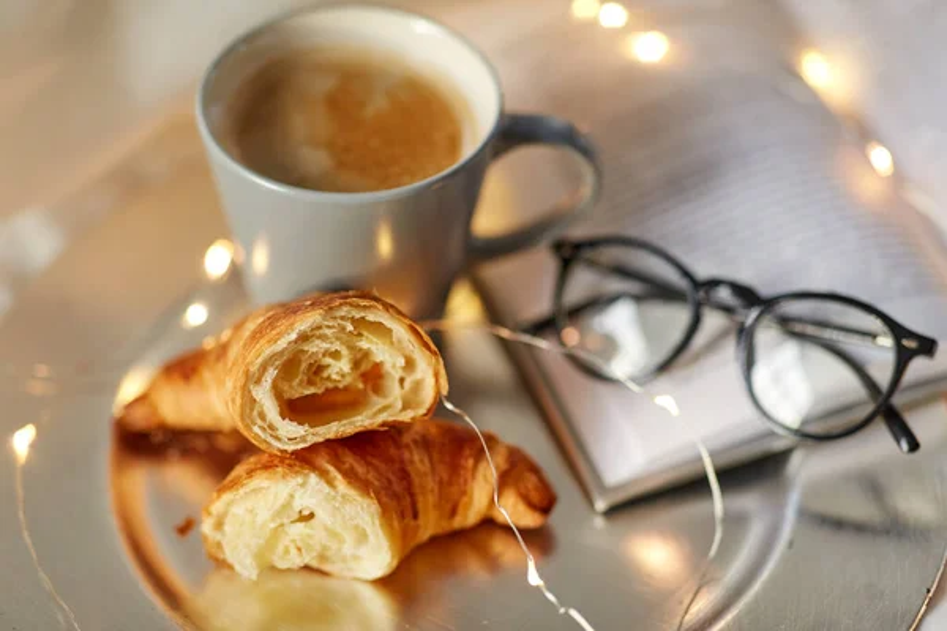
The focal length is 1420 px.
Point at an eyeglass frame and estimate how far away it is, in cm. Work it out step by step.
Location: (745, 333)
Opposite edges: (559, 267), (900, 384)
Size in pixels = √((900 − 559)² + (384 − 267)²) = 361 px
True size ≈ 12.2 cm
Depth = focal length × true size / size in pixels = 1420 × 12.2 / 361 = 48.0 cm
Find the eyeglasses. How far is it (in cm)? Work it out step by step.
Location: (774, 338)
Opposite edges: (556, 284), (897, 385)
Size in pixels = √((897 − 556)² + (385 − 284)²) = 356 px
True size ≈ 12.3 cm
Depth = focal length × true size / size in pixels = 1420 × 12.3 / 356 = 49.1 cm
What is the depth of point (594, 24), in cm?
60.4
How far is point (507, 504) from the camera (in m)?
0.43
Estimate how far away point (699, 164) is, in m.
0.54
